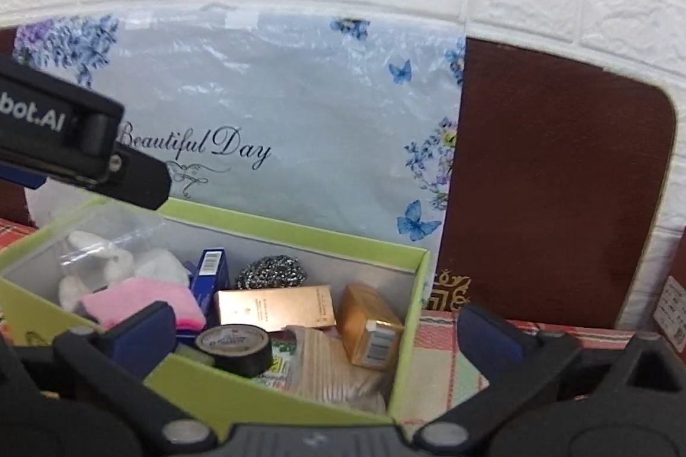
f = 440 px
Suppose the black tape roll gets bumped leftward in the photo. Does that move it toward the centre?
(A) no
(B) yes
A
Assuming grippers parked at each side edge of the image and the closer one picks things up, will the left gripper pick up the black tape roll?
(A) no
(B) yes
B
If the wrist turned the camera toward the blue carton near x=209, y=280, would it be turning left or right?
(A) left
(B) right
A
